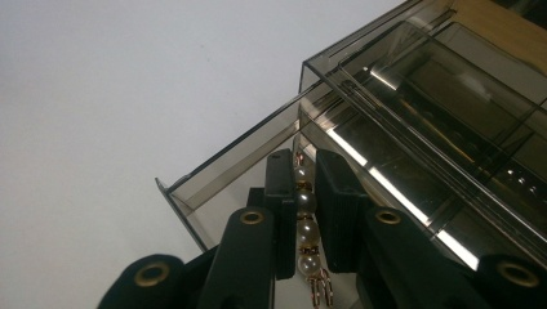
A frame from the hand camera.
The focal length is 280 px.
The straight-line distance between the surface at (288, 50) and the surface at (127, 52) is 0.153 metres.
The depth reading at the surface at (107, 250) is 0.182 metres.
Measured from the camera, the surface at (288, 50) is 0.264 metres away.
